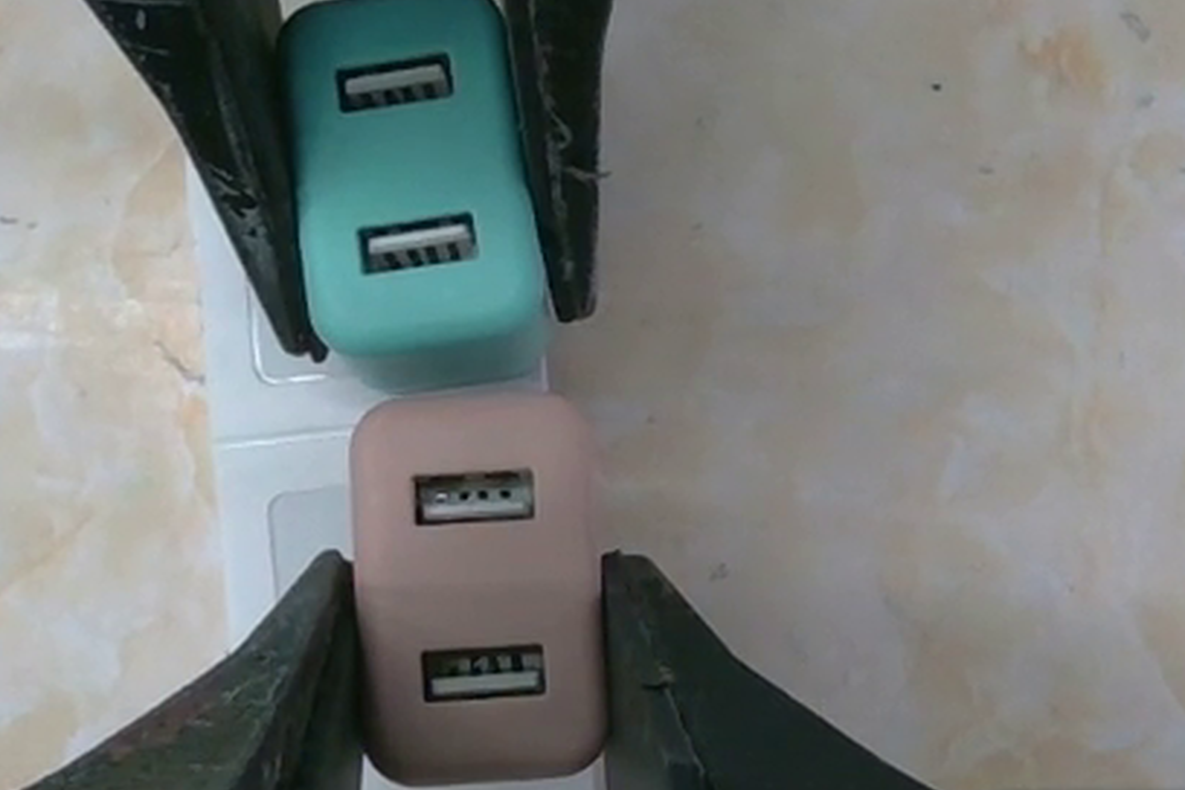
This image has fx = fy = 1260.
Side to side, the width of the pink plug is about 25 mm.
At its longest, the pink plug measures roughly 39 mm.
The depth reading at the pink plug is 128 mm.
